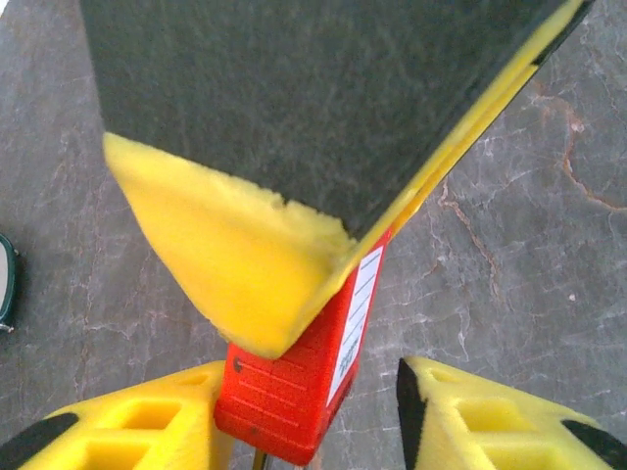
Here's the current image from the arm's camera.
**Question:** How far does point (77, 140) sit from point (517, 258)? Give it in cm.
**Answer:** 37.5 centimeters

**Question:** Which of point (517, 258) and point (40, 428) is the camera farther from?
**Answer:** Point (517, 258)

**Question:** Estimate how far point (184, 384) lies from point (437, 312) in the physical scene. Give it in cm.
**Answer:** 16.1 centimeters

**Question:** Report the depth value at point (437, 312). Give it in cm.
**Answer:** 20.7 centimeters

